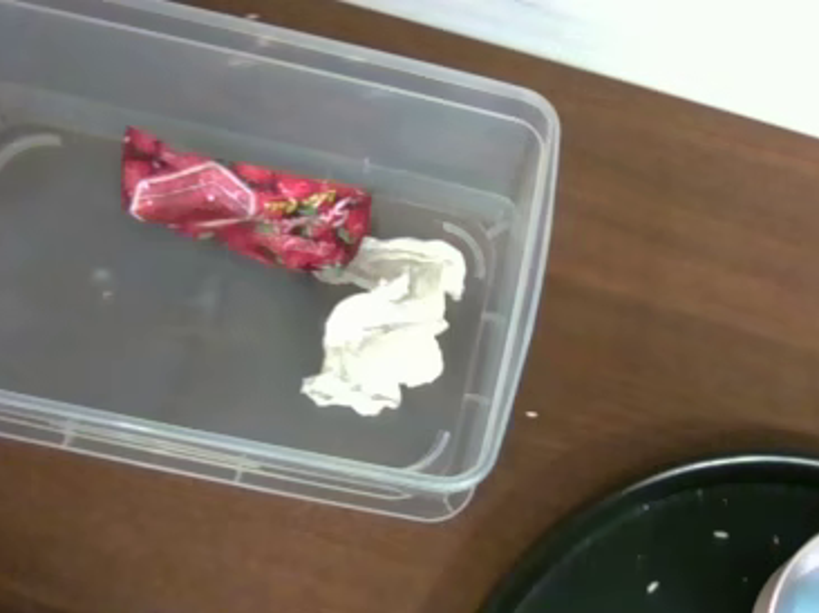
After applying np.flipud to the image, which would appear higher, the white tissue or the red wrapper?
the white tissue

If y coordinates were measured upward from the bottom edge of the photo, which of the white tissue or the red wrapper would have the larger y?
the red wrapper

